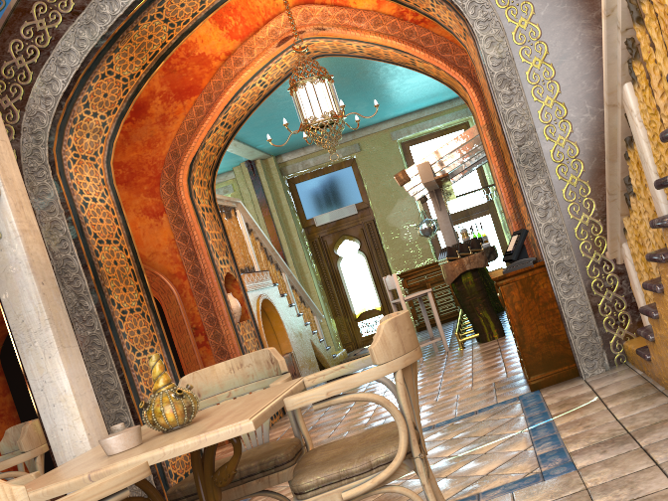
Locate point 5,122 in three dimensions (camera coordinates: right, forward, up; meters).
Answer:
(-2.61, 7.63, 1.03)

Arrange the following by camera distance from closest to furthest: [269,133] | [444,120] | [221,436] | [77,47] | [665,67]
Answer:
1. [221,436]
2. [665,67]
3. [77,47]
4. [269,133]
5. [444,120]

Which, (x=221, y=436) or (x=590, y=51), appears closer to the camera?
(x=221, y=436)

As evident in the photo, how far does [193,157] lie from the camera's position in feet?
35.4

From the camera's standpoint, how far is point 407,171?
37.8 ft

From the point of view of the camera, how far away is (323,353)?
1522cm

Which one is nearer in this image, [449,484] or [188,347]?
[449,484]

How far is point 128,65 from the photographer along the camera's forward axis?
26.5 ft

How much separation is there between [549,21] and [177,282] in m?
5.72

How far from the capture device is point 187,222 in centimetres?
1065

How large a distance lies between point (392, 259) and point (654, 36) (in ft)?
47.9

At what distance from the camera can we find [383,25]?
33.8 feet

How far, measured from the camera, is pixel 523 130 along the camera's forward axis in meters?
6.83

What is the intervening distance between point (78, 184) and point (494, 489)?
4.82 metres

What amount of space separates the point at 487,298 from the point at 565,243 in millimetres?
4954

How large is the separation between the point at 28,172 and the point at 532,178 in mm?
4067

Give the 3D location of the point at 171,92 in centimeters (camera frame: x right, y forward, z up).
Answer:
(-188, 1073, 187)

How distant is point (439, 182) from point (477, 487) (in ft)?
23.9

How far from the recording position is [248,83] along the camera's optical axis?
10741mm

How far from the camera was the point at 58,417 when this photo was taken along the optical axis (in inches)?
209

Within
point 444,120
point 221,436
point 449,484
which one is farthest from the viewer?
point 444,120

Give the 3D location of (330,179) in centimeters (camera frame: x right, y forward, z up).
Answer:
(-3, 1849, 151)

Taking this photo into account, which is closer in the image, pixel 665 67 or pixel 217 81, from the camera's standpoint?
pixel 665 67
